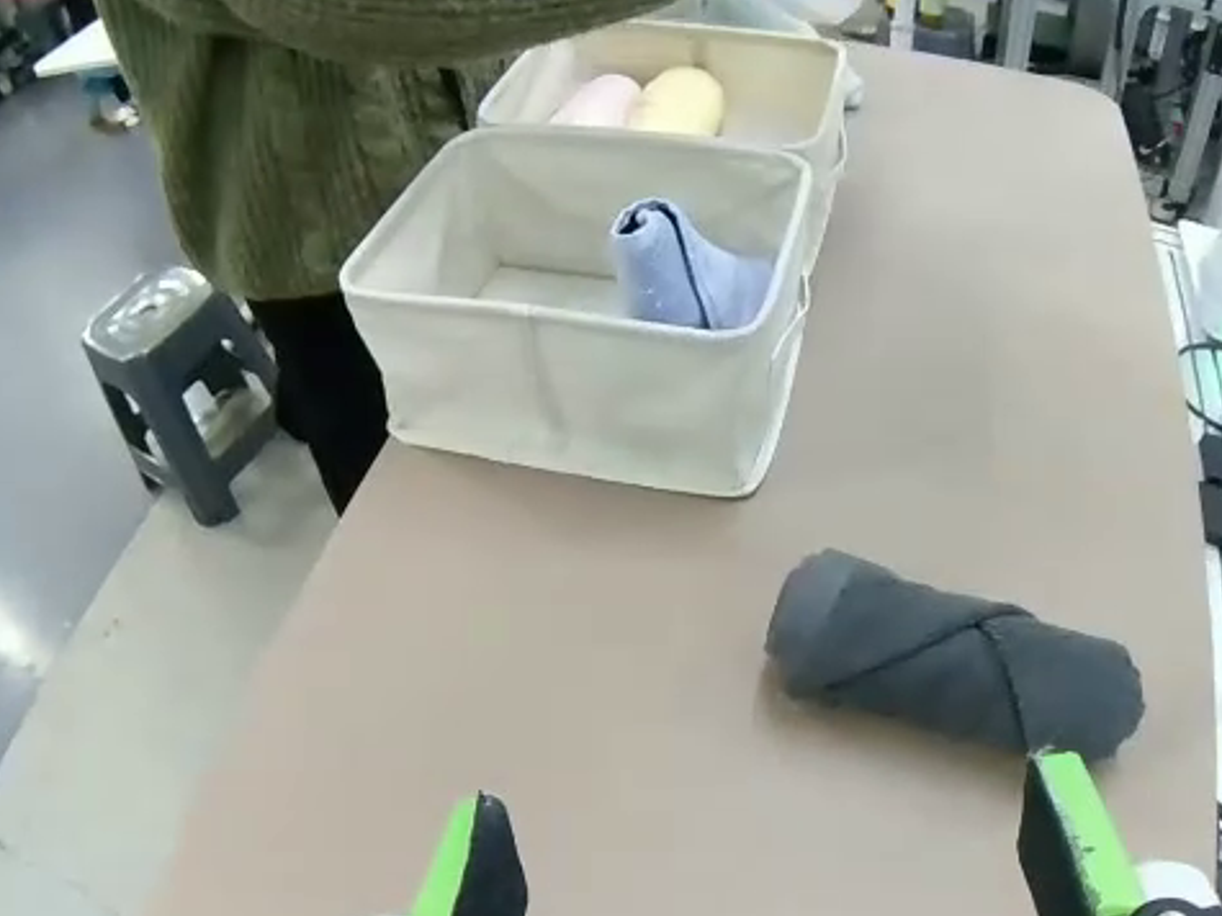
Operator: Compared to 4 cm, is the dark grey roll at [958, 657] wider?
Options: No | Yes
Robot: Yes
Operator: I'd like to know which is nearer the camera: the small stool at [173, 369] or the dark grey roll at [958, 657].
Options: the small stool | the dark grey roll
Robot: the dark grey roll
